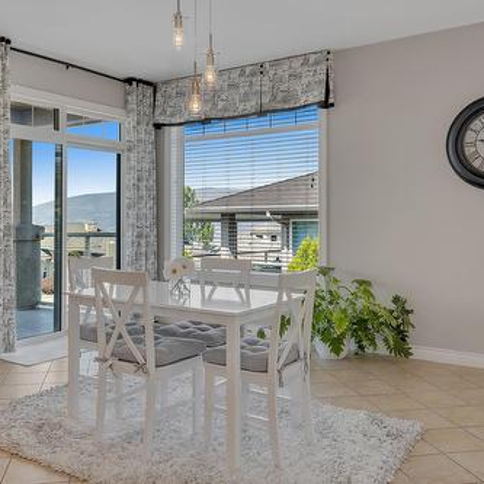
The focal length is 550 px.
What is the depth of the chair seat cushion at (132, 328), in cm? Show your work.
Edges: (79, 332), (143, 332)
Actual size ≈ 37.0 cm
Apparent size = 143 - 79 = 64 px
Distance from the camera = focal length * actual size / apparent size = 550 * 37.0 / 64 = 318.0 cm
